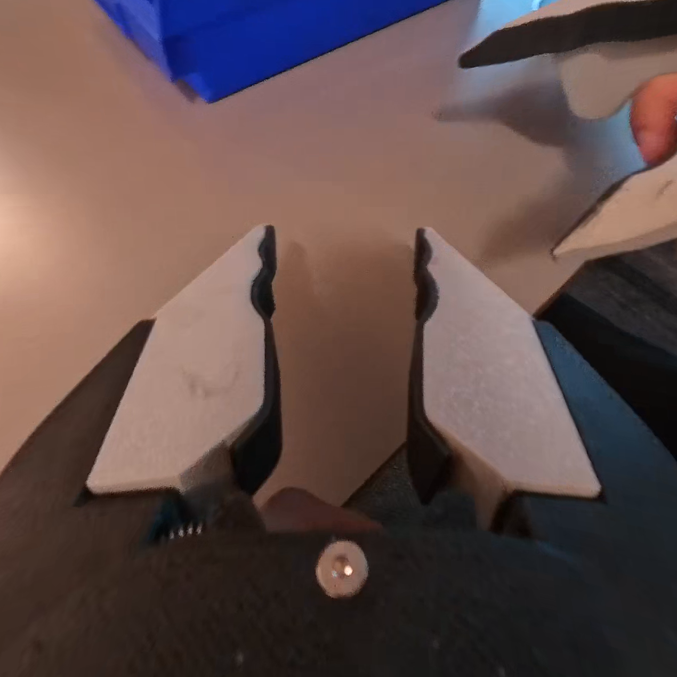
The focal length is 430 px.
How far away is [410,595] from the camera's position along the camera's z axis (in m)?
0.05

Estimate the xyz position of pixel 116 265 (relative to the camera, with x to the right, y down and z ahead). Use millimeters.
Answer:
(-111, -39, 215)

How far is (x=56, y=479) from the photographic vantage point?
68 mm

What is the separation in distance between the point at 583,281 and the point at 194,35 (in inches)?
43.42

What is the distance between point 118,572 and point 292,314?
0.498 ft

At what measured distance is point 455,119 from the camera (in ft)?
0.83

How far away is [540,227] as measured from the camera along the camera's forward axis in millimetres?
218

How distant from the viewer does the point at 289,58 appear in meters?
0.27

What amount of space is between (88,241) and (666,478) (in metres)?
0.25

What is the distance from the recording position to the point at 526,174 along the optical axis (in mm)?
234

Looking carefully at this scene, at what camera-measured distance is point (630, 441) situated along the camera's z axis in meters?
0.07

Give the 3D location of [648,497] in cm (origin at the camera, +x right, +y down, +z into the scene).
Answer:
(4.4, 2.1, 6.4)

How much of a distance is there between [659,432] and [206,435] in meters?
0.38

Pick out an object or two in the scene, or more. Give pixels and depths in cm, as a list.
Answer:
- grey table (57, 145): 24.9 cm

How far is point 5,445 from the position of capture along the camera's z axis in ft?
0.60
